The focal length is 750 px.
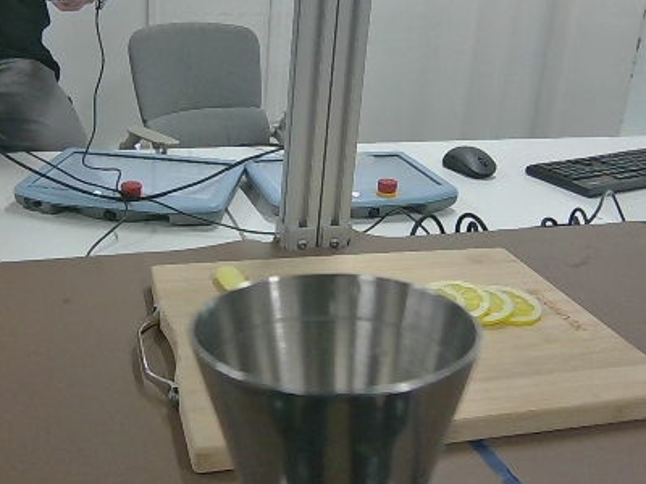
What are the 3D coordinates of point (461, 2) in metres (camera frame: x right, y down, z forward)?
(0.517, -0.900, 2.805)

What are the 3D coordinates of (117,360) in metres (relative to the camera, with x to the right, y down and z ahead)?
(-0.141, 0.081, 0.513)

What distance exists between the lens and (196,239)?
0.977 meters

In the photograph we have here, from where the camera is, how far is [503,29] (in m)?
2.766

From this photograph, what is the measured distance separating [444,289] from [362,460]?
48.8cm

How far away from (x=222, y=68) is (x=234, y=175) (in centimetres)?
111.3

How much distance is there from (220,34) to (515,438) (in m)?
1.839

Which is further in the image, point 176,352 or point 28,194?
point 28,194

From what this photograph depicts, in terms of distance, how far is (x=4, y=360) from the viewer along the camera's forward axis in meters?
0.501

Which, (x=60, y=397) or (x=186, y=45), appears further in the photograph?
(x=186, y=45)

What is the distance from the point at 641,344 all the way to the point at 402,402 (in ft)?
1.799

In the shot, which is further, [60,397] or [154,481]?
[60,397]

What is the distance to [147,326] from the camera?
0.541 metres

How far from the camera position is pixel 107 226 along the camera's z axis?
992 mm

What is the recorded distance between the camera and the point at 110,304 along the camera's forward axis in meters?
0.584

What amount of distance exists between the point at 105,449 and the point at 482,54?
268.0 centimetres

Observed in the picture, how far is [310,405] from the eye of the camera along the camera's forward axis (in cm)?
10.9

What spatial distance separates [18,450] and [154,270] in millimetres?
211

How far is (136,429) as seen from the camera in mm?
447

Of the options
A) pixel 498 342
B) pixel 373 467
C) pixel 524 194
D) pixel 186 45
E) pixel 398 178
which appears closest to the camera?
pixel 373 467

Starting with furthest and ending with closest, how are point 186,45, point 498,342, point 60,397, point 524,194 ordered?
point 186,45, point 524,194, point 498,342, point 60,397

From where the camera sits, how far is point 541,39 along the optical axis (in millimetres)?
2630

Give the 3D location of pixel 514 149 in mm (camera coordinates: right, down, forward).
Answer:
(382, -187, 1522)
